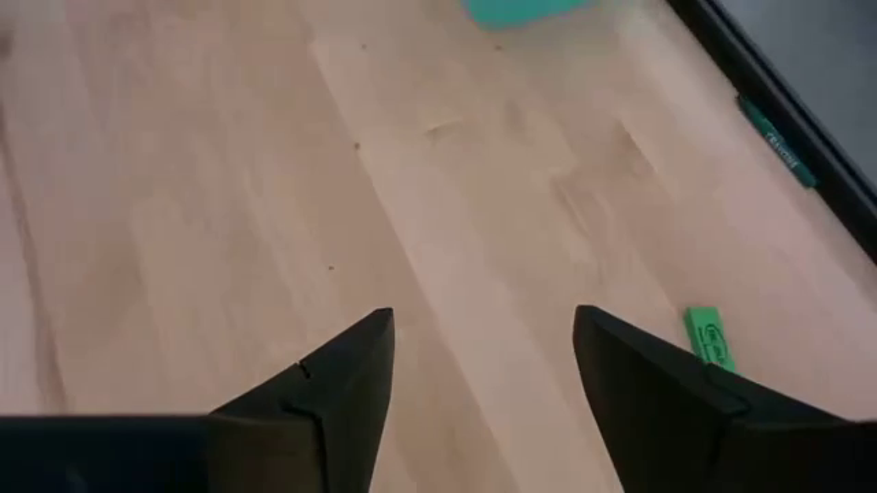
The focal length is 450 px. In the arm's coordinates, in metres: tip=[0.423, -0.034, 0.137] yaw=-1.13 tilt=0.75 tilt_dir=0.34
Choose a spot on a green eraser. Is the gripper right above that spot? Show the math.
Green eraser: at (707, 337)
Going straight down, the gripper lands at: (436, 381)
Error right in the image ≈ 0.166 m
Error up in the image ≈ 0.028 m
Image right, in the arm's axes = (cos(yaw), sin(yaw)) = (cos(-1.13), sin(-1.13)) = (0.427, -0.904)
Image up, in the arm's axes = (-sin(yaw), cos(yaw)) = (0.904, 0.427)
Move = error right · image right + error up · image up = 0.166 · (0.427, -0.904) + 0.028 · (0.904, 0.427) = (0.096, -0.138) m
New position = tip + move = (0.423, -0.034) + (0.096, -0.138) = (0.519, -0.172) m
Distance to move = √(0.096² + (-0.138)²) = 0.168 m
Lined up (within 0.02 m)? 0.168 ≥ 0.02, so no
